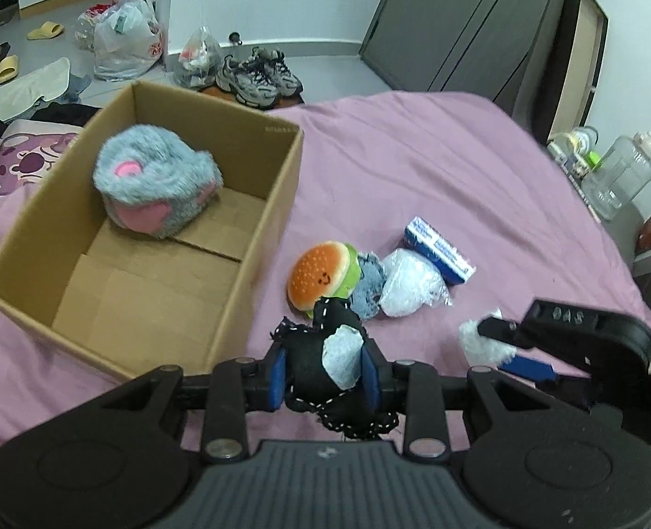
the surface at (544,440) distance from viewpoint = 5.5 cm
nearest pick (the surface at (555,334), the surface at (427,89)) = The surface at (555,334)
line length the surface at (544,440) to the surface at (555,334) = 12.7 cm
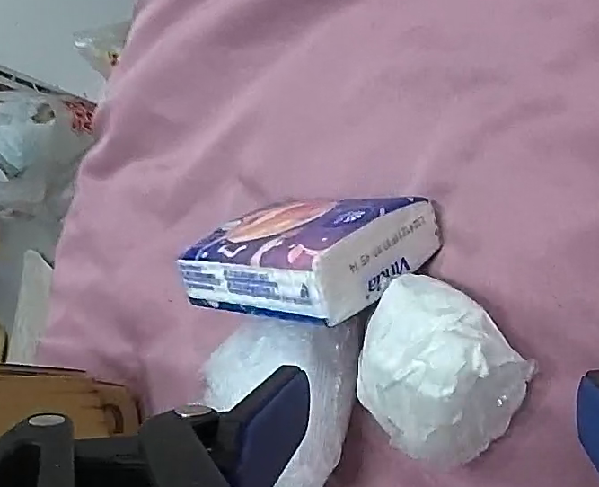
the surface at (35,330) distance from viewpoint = 146.6 cm
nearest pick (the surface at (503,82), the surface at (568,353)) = The surface at (568,353)
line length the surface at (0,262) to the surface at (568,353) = 185.4 cm
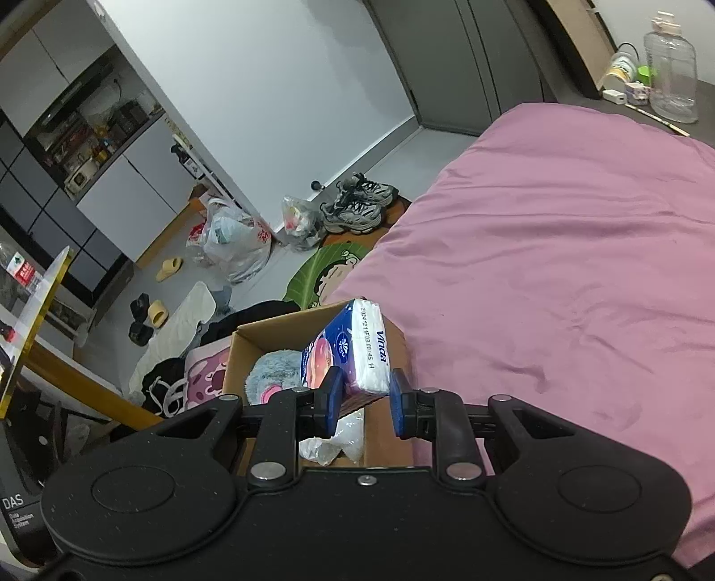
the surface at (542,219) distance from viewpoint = 33.4 cm
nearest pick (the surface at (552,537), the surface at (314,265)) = The surface at (552,537)
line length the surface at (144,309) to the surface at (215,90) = 121.0 cm
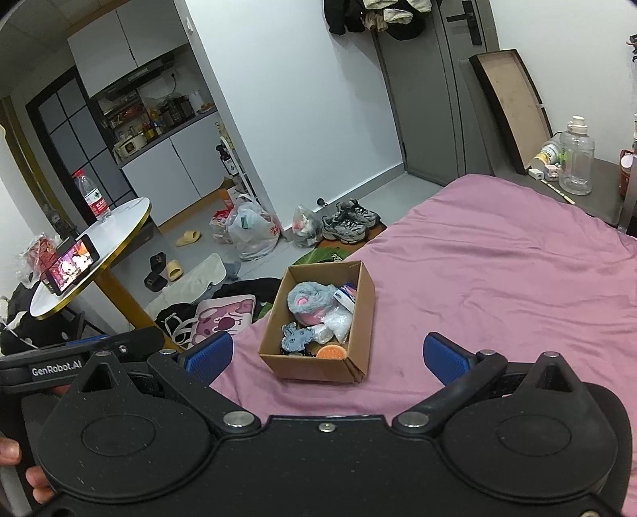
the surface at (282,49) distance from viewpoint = 111.8 cm
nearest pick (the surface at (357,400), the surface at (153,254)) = The surface at (357,400)
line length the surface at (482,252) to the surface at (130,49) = 271.3 cm
